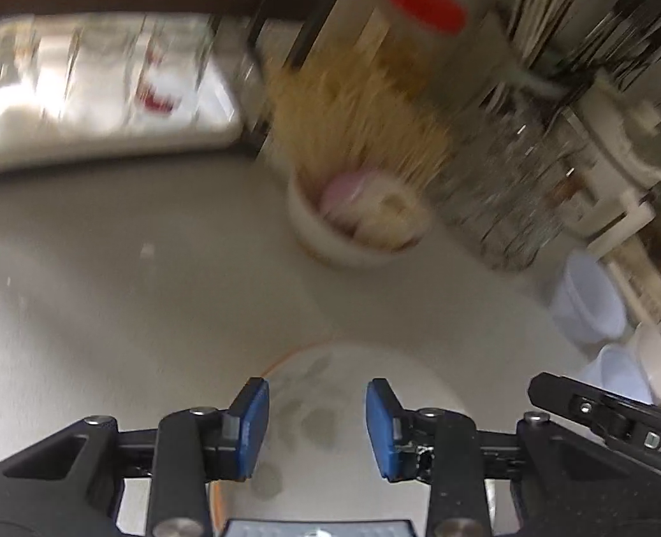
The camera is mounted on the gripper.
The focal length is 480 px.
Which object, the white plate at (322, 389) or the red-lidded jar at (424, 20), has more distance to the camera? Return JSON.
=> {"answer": "red-lidded jar"}
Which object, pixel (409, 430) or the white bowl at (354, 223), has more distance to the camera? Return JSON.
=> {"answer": "white bowl at (354, 223)"}
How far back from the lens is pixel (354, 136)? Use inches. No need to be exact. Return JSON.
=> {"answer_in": 13}
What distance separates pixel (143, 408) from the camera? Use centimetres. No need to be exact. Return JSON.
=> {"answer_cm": 27}
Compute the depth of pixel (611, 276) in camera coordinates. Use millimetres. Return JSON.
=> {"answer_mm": 600}
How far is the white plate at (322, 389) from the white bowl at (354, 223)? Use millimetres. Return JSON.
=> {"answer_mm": 114}
